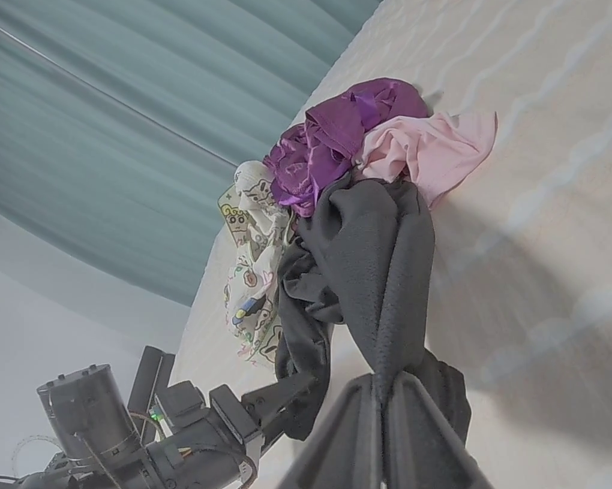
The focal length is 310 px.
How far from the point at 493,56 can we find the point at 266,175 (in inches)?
12.16

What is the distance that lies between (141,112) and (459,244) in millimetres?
1939

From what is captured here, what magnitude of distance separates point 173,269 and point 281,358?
2507mm

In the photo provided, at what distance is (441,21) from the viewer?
14.98 inches

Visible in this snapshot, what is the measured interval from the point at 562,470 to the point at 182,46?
1.86 metres

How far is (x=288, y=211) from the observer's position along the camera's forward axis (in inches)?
16.52

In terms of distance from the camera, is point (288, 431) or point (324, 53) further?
point (324, 53)

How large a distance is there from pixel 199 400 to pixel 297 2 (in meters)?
1.59

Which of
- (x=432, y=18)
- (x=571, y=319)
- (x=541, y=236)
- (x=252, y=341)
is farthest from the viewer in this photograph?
(x=432, y=18)

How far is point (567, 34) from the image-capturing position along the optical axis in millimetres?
159

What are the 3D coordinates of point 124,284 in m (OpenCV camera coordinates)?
(-1.643, 0.377, 2.692)

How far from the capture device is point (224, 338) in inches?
27.16

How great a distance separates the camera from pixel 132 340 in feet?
8.22

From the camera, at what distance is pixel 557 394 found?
0.350ft

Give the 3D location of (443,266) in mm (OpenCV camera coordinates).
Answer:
(98, 18, 210)

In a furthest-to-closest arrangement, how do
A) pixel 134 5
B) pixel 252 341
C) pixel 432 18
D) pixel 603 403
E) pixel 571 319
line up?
pixel 134 5 > pixel 432 18 > pixel 252 341 > pixel 571 319 > pixel 603 403

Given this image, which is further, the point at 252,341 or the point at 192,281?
the point at 192,281

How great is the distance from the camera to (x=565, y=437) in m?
0.10

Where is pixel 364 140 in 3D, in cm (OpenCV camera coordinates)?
(5.8, -10.6, 30.2)

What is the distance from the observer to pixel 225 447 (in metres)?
0.22

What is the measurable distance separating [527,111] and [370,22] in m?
0.97

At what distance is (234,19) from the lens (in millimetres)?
1297

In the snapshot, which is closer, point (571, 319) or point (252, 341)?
point (571, 319)
